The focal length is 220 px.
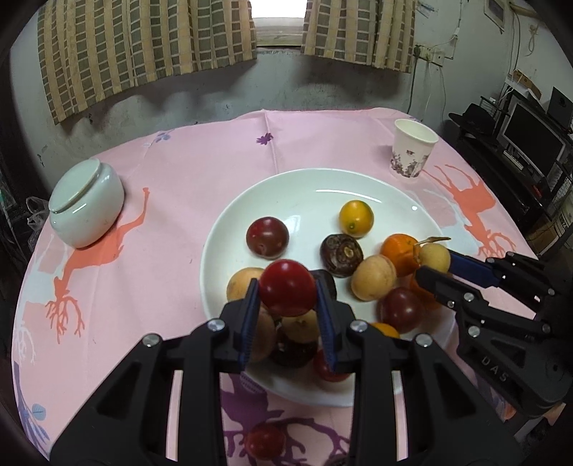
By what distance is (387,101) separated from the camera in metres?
0.85

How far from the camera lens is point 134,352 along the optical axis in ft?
0.17

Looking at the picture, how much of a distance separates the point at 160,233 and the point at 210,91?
0.73 meters

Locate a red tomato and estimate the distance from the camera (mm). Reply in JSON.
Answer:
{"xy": [287, 287], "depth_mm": 100}

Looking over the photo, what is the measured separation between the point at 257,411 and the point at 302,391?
48mm

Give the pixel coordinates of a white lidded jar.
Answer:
[86, 204]

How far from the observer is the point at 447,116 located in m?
0.90

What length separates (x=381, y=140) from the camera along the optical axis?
368 mm

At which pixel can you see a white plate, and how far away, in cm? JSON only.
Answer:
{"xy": [308, 190], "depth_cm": 26.4}

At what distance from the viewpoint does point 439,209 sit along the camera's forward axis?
26.5 centimetres

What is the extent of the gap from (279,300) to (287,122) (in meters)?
0.38

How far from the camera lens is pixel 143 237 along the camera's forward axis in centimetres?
23.1

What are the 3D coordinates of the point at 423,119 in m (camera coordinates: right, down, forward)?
(0.741, -0.585, 0.914)

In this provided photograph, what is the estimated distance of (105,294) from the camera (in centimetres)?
17.9

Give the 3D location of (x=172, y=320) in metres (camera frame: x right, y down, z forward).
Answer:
(-0.108, 0.088, 0.175)

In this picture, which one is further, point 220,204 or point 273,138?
point 273,138

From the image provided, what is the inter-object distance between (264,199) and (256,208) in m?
0.01

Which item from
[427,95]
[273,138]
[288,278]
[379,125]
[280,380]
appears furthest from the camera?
[427,95]

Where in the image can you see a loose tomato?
(265, 440)

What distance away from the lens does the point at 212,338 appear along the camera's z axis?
2.68 inches

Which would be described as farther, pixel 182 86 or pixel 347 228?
pixel 182 86
